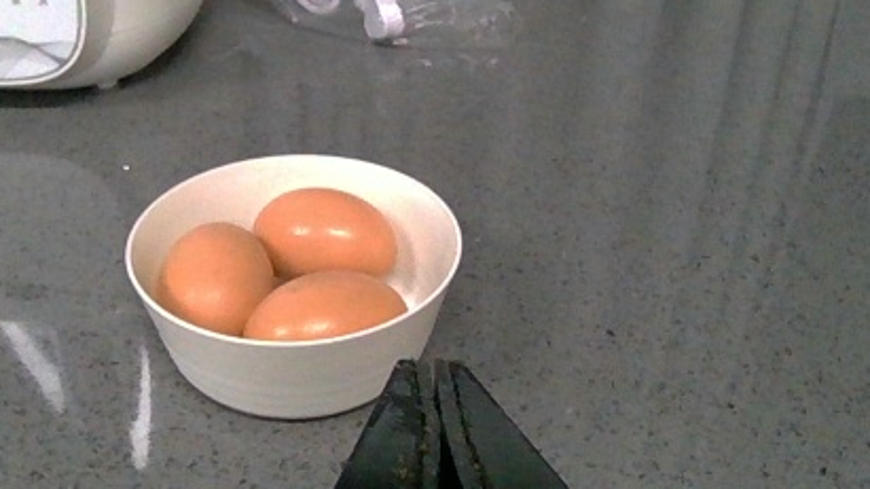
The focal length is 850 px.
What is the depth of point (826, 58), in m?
0.577
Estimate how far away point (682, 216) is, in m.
0.404
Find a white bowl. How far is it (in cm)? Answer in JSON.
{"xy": [322, 375], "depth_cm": 26.9}
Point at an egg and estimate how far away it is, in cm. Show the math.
Pixel: (318, 305)
Endpoints: (249, 315), (398, 294)
Size in the image = √((398 − 249)² + (315 − 294)²) = 150 px
Actual size ≈ 5.1 cm
Depth = focal length × actual size ÷ size in the image = 850 × 5.1 ÷ 150 = 28.9 cm
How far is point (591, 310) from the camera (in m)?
0.342
